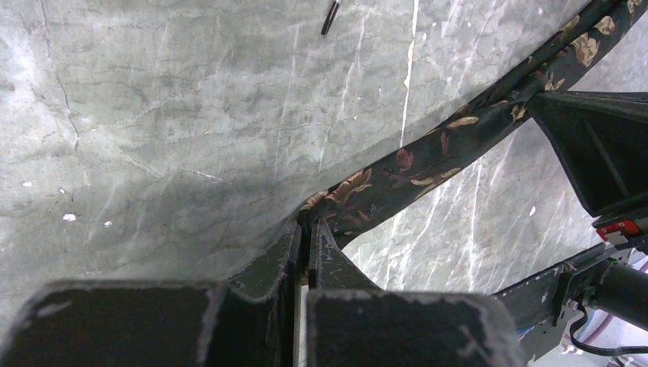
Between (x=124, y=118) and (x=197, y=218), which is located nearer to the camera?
(x=124, y=118)

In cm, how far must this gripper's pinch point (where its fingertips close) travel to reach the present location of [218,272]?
4.5

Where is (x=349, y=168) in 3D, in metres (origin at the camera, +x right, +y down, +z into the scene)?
(0.013, -0.009, 0.167)

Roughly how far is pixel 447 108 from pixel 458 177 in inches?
1.90

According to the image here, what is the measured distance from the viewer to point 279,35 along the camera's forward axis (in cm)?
13.1

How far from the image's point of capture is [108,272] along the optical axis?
0.12m

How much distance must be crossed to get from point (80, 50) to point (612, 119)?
240 millimetres

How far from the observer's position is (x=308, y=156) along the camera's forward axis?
152 mm

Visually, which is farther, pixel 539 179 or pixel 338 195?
pixel 539 179

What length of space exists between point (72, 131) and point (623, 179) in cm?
25.4

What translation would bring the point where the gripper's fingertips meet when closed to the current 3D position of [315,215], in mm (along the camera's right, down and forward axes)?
(2, -3, 10)

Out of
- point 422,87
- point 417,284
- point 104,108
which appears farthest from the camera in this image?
point 417,284

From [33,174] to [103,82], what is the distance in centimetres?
3.6

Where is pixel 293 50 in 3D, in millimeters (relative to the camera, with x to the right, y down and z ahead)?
(-12, -56, 135)

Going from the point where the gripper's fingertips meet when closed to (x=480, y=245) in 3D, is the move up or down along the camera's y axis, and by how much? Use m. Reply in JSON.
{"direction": "down", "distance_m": 0.029}

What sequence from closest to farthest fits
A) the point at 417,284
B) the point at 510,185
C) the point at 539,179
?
the point at 417,284 < the point at 510,185 < the point at 539,179

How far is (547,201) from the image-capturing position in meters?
0.30

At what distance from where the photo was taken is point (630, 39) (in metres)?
0.30

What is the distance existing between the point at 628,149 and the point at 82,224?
0.25 metres

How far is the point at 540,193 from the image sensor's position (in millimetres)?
289

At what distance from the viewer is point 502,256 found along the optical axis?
0.922ft

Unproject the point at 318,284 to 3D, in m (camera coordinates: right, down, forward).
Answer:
(-0.001, 0.023, 0.078)

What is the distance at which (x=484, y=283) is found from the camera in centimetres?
27.6

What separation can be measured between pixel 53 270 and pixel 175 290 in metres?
0.11

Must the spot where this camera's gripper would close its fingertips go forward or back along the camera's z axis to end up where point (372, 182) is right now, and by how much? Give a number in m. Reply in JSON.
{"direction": "forward", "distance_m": 0.023}

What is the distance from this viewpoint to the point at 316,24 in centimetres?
13.8

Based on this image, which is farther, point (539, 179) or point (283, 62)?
point (539, 179)
